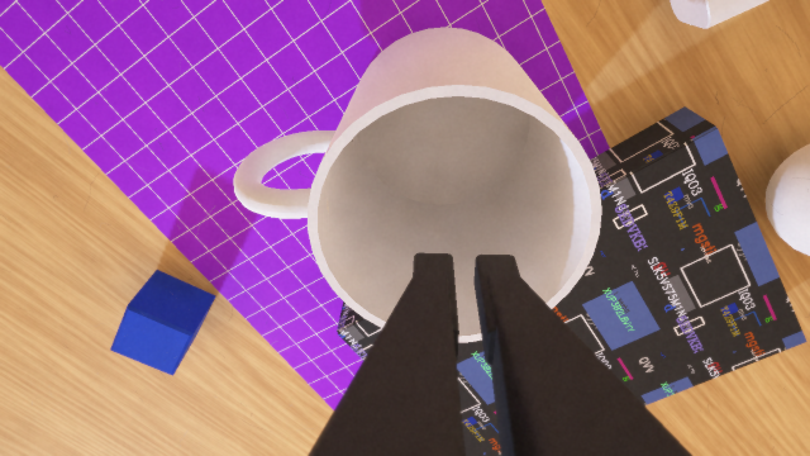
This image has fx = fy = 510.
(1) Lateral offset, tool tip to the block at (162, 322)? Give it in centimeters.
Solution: Left: 14.7 cm.
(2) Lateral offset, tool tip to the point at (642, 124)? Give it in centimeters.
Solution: Right: 9.4 cm.
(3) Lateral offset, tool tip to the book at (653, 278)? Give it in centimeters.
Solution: Right: 10.3 cm.
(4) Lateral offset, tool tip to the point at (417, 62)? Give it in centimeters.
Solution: Left: 1.3 cm.
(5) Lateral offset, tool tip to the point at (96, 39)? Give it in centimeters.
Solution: Left: 16.2 cm.
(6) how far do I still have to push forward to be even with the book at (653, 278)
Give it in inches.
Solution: 4.4 in.
